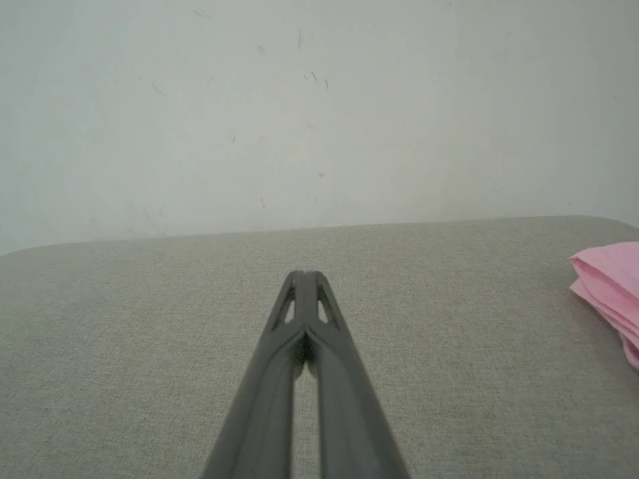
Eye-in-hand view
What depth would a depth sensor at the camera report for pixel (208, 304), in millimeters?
328 mm.
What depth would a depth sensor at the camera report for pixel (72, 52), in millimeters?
534 mm.
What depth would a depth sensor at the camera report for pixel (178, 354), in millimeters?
273 mm.
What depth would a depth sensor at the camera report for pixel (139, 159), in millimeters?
620 mm.
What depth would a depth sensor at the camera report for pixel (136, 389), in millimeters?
248 mm.
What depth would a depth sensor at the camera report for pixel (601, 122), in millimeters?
498 mm.
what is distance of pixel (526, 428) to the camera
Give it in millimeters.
199 mm.
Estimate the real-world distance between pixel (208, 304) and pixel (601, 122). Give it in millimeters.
620 mm.
